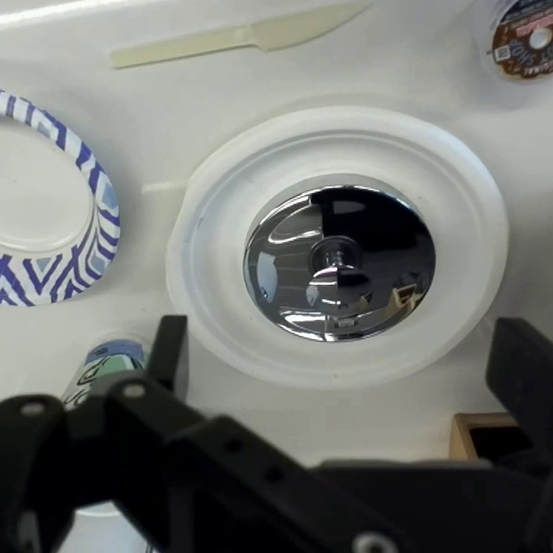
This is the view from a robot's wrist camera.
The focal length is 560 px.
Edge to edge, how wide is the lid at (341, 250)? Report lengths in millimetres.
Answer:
126 millimetres
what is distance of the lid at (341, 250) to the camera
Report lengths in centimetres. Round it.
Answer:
38 centimetres
